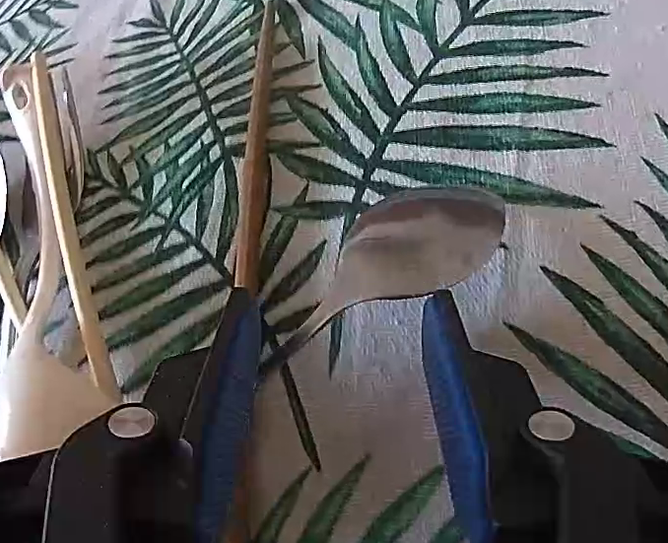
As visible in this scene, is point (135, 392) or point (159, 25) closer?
point (135, 392)

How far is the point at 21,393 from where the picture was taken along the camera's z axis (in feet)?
0.42

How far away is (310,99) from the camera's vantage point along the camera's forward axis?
0.17 m

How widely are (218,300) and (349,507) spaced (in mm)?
62

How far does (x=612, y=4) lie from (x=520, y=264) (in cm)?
9.0

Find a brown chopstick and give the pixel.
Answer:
(252, 175)

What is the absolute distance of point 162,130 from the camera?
186 mm

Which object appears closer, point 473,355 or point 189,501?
point 189,501

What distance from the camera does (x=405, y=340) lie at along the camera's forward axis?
0.14m

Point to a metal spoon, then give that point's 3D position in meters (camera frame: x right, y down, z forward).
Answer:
(427, 239), at (0.022, -0.007, 0.144)

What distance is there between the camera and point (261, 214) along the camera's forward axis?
161 millimetres

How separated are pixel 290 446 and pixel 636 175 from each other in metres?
0.10

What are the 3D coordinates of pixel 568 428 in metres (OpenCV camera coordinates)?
(0.033, 0.024, 0.081)

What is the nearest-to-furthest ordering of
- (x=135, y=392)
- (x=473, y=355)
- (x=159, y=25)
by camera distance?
(x=473, y=355) < (x=135, y=392) < (x=159, y=25)

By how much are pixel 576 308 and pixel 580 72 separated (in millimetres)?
68

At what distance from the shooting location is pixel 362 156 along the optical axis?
15.9 centimetres

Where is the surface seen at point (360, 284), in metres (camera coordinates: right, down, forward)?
(0.006, 0.003, 0.145)

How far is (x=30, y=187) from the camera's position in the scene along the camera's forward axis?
192mm

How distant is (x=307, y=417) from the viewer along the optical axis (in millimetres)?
135
